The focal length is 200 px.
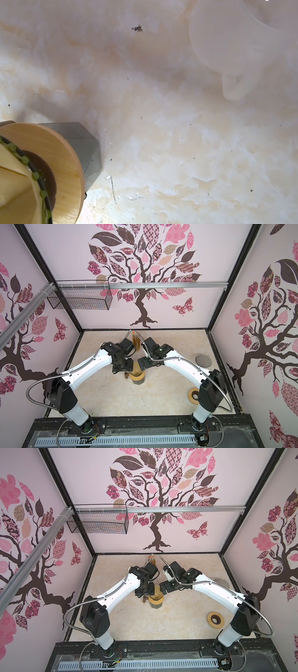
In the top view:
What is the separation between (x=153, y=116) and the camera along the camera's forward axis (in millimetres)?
255

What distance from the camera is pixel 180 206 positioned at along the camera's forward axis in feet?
0.827

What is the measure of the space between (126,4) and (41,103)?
0.163m

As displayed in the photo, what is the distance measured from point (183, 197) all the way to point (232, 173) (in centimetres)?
6.3

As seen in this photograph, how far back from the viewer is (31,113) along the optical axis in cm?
24.0

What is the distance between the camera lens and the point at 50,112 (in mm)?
242

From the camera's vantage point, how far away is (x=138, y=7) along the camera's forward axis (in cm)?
26.0

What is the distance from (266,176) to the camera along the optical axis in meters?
0.263

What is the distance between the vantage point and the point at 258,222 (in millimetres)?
260

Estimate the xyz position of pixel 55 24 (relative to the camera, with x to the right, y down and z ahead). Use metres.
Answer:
(-0.126, -0.110, 0.249)

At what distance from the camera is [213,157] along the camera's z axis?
0.849 ft

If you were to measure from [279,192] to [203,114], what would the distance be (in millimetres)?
119

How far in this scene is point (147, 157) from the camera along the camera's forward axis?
0.251 m

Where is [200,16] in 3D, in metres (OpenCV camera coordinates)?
(0.057, -0.107, 0.266)

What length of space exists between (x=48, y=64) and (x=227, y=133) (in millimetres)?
240

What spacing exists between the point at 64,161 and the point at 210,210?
19.4 centimetres

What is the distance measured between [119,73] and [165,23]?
0.263 feet

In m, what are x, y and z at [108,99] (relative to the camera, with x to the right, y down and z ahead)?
(-0.053, -0.015, 0.251)
